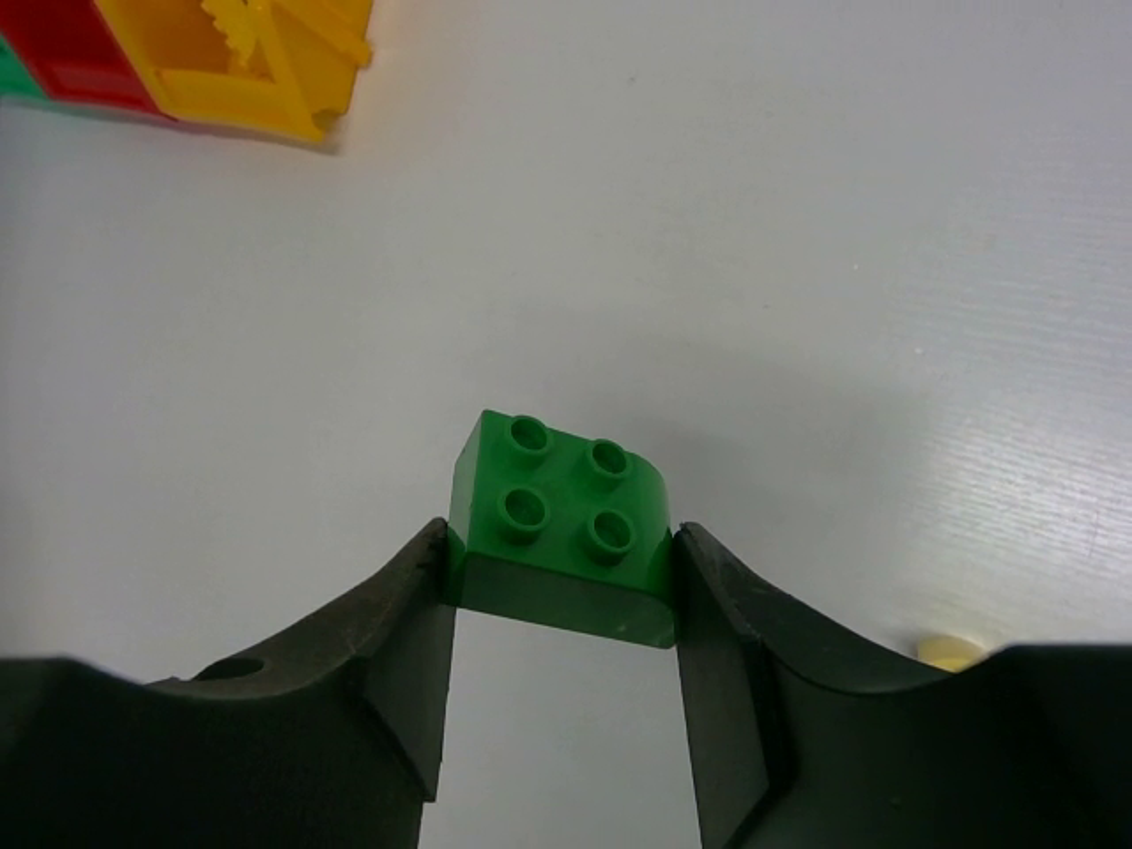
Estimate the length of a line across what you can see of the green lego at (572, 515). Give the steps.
Physical size ≈ 3.5 cm
Opposite edges: (550, 625), (587, 442)
Apparent size = sqrt((587 - 550)^2 + (625 - 442)^2) = 187 px
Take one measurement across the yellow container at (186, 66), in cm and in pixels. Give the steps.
Physical size ≈ 12.3 cm
Opposite edges: (137, 70), (356, 70)
Apparent size = 356 - 137 = 219 px
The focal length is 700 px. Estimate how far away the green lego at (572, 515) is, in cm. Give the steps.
Distance = focal length * physical size / apparent size = 700 * 3.5 / 187 = 13.1 cm
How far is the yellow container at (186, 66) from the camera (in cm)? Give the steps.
Distance = focal length * physical size / apparent size = 700 * 12.3 / 219 = 39.3 cm
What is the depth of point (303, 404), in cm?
39.7
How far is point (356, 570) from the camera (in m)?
0.378
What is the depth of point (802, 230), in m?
0.290
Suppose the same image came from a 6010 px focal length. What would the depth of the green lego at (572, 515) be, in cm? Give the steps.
Distance = focal length * physical size / apparent size = 6010 * 3.5 / 187 = 112.5 cm
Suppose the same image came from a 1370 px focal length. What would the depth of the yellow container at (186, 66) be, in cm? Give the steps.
Distance = focal length * physical size / apparent size = 1370 * 12.3 / 219 = 76.9 cm
